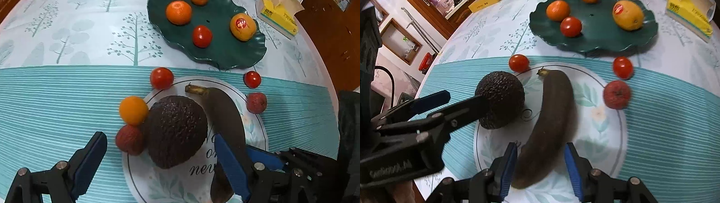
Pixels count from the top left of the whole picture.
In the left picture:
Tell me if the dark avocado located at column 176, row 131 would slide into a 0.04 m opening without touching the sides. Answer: No.
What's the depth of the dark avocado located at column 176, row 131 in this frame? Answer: The depth is 12.3 cm.
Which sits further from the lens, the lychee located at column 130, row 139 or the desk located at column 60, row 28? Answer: The desk is the farther one.
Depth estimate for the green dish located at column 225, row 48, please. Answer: 24.1 cm, roughly.
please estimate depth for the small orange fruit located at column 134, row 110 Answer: About 15.4 cm.
